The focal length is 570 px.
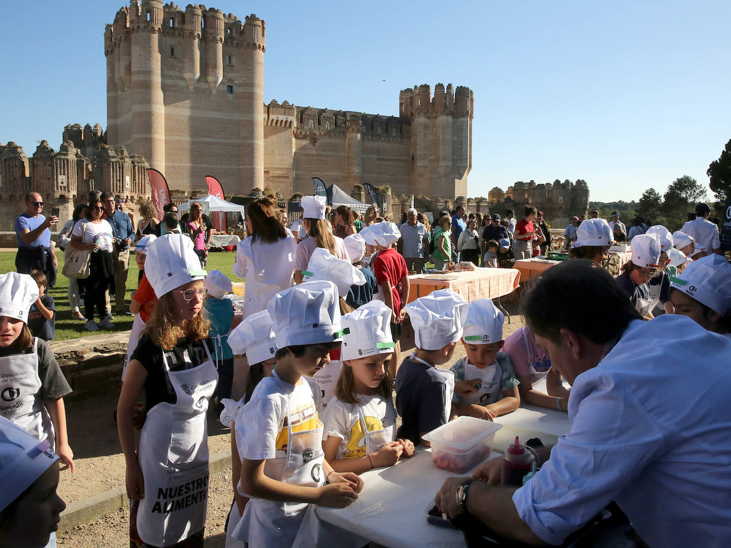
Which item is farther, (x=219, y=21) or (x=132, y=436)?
(x=219, y=21)

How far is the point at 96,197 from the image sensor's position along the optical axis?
763 centimetres

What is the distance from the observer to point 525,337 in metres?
3.57

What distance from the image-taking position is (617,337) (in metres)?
1.62

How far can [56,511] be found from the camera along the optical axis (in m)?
1.42

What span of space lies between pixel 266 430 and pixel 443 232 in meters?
9.76

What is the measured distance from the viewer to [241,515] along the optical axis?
2.34 m

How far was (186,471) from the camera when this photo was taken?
101 inches

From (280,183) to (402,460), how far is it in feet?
159

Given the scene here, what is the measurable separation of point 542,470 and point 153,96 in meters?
43.7

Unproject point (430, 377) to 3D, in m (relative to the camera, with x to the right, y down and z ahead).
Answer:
(0.31, 0.49, 2.74)

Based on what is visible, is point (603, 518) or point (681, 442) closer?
point (681, 442)

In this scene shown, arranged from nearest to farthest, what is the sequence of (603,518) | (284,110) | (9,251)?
1. (603,518)
2. (9,251)
3. (284,110)

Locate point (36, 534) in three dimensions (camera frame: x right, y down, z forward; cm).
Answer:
(-78, 62, 135)

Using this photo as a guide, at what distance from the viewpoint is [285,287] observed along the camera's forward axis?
4710mm

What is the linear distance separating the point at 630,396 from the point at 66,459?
2666 mm

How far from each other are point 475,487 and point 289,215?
106ft

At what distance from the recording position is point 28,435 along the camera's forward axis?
140 centimetres

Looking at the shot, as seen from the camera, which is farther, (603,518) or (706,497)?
(603,518)

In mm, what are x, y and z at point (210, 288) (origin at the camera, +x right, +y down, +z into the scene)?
(-1322, 123, 4864)

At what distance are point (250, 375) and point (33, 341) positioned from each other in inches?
47.7

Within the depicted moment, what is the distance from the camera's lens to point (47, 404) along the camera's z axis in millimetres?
2915

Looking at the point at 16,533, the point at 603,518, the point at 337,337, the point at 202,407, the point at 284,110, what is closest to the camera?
the point at 16,533
